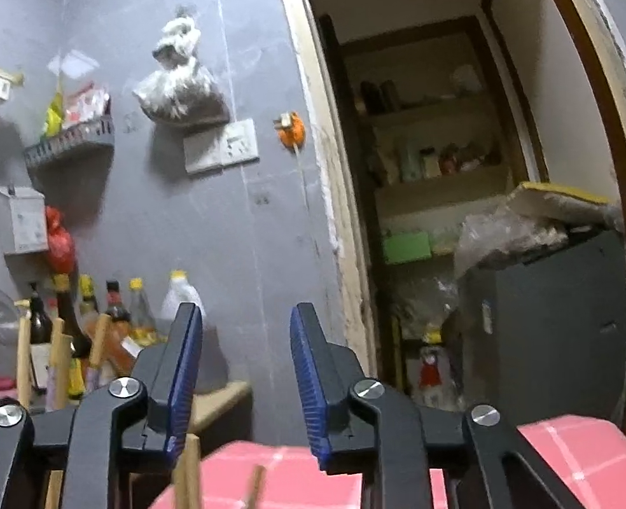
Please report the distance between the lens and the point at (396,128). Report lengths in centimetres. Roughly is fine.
Roughly 198 centimetres from the viewpoint.
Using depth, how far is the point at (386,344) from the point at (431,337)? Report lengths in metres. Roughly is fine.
approx 0.41 metres
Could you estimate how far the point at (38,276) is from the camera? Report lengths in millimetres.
829 millimetres, roughly.
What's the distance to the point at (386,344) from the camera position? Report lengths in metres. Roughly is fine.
Close to 1.51 metres.
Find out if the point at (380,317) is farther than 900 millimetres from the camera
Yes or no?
yes
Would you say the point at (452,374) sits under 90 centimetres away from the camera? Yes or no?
no
